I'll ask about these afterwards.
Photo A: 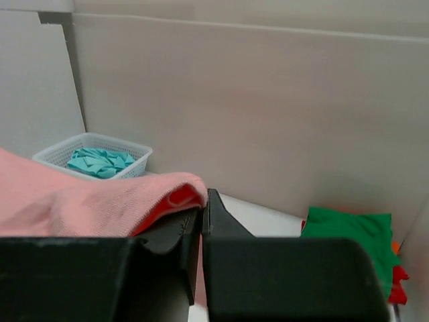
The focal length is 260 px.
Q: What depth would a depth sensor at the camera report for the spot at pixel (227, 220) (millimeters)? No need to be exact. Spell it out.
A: Ninety-five millimetres
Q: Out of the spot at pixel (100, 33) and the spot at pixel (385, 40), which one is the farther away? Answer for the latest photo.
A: The spot at pixel (100, 33)
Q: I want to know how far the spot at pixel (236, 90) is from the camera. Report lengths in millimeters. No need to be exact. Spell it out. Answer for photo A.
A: Seven hundred seventy-one millimetres
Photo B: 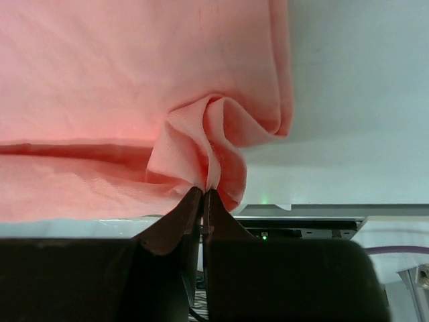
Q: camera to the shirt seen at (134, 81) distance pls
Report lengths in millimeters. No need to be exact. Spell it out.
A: One hundred twenty-four millimetres
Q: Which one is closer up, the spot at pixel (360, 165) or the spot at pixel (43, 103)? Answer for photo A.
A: The spot at pixel (360, 165)
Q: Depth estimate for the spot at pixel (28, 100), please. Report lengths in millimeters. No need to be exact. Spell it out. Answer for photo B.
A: One hundred forty-two millimetres
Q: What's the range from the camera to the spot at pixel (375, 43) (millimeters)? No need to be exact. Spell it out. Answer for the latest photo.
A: Ninety-eight millimetres
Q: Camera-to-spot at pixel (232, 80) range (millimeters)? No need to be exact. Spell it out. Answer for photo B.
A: One hundred twenty millimetres
